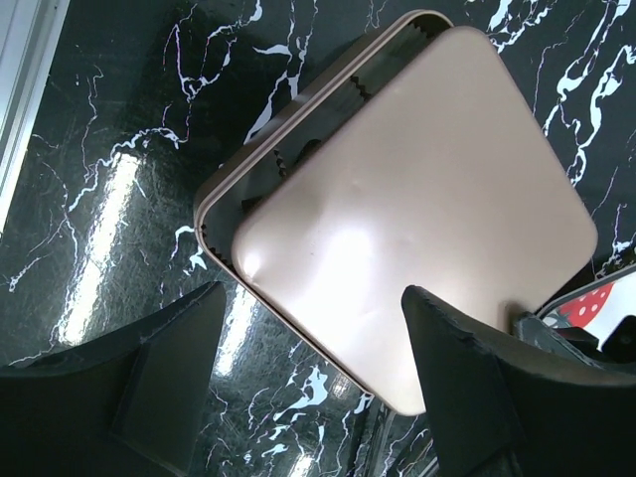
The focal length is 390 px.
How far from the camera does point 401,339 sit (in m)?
0.24

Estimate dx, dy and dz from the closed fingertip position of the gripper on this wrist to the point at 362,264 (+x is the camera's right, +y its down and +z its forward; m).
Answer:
(0.026, -0.006, 0.070)

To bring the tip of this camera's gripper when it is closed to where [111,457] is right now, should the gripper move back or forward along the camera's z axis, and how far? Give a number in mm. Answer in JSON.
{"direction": "back", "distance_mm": 77}

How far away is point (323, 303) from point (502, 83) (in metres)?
0.16

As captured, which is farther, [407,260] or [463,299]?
[463,299]

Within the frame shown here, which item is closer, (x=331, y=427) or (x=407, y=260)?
(x=407, y=260)

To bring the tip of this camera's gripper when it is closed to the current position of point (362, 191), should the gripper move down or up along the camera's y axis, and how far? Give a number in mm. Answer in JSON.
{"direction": "up", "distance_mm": 46}

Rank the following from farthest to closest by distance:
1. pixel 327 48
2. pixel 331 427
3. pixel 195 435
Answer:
pixel 331 427
pixel 327 48
pixel 195 435

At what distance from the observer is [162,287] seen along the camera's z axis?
261mm

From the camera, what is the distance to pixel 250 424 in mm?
315

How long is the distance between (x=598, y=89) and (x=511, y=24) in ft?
0.36

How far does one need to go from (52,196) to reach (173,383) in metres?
0.19

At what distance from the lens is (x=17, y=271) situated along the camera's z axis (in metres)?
0.23

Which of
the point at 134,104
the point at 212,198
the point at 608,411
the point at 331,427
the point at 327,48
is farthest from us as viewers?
the point at 331,427

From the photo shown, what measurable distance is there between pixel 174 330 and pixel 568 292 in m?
0.39

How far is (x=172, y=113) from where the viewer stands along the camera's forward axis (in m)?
0.23

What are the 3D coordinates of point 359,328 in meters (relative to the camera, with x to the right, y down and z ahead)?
(0.024, 0.052, 0.232)

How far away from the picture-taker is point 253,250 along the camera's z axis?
20.4 centimetres

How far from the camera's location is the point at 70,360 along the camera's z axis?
0.07 metres

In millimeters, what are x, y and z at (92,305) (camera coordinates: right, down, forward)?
(-148, 41, 250)

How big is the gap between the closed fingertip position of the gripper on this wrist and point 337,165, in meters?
0.08

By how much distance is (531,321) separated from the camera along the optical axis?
0.25m

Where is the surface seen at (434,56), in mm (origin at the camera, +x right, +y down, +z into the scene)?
(59, -96, 198)

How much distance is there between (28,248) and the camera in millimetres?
230

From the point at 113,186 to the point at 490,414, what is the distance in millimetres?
234

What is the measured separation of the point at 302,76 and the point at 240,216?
10.7 cm

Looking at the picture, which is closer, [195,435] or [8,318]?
[195,435]
